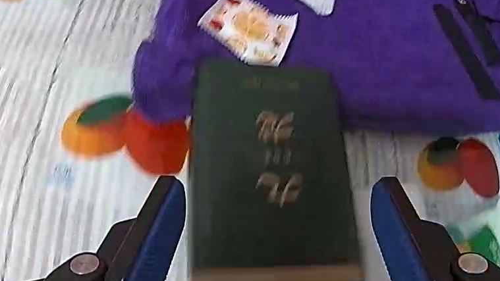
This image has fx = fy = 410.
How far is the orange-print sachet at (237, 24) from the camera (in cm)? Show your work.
Physical size ≈ 6.5 cm
Edge pixels: (207, 11), (288, 46)
Apparent size = √((288 − 207)² + (46 − 11)²) = 88 px
Distance from the camera = focal length × physical size / apparent size = 410 × 6.5 / 88 = 30.3 cm
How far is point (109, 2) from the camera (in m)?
0.296
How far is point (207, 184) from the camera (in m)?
0.176
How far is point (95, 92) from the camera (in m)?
0.251
